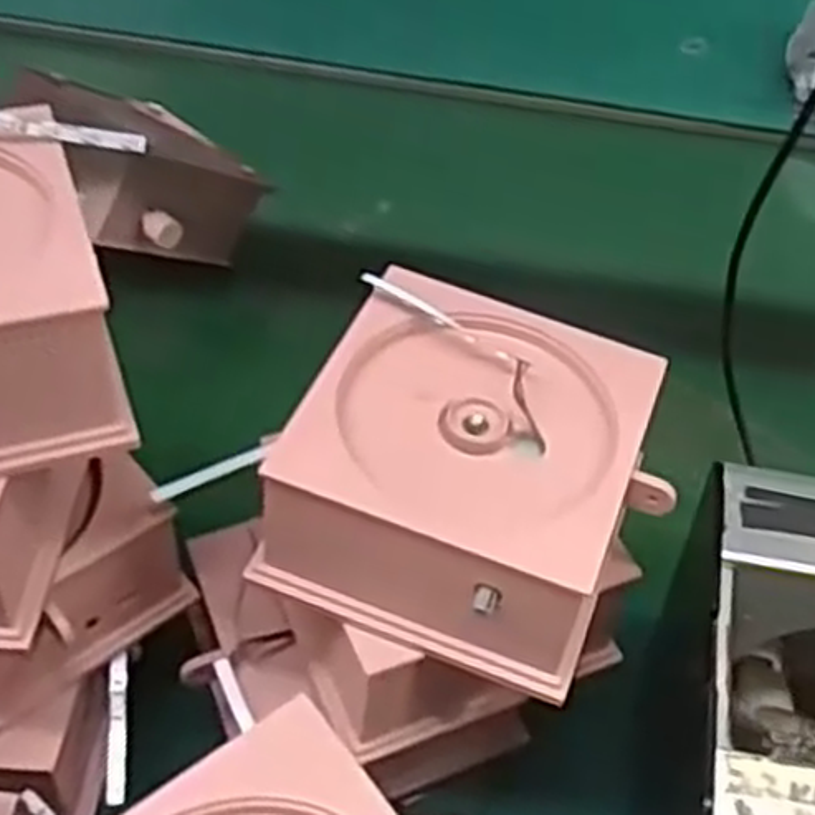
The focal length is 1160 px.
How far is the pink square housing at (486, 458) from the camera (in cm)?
37.8
